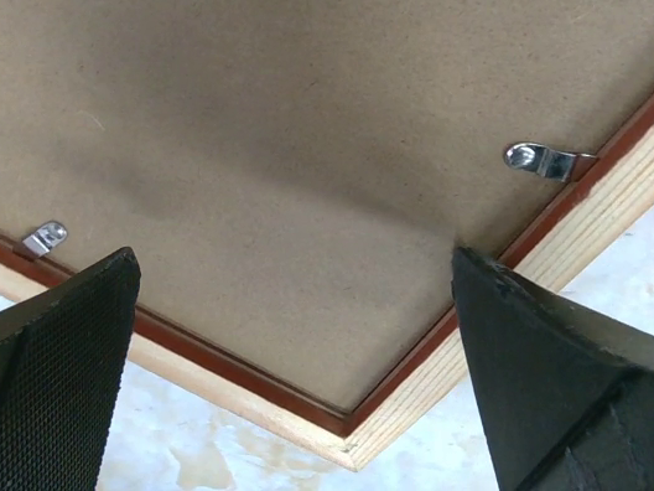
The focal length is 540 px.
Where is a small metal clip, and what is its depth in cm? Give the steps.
Pixel: (530, 156)
Edges: (504, 153), (585, 170)
Apparent size = √((585 − 504)² + (170 − 153)²) = 83 px
Real size ≈ 2.1 cm
Distance = focal length × real size ÷ apparent size = 540 × 2.1 ÷ 83 = 13.7 cm
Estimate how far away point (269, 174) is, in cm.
15.4
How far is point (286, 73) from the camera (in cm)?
14.0
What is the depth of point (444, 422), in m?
0.198
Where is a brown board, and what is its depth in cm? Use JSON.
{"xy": [235, 78], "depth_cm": 14.3}
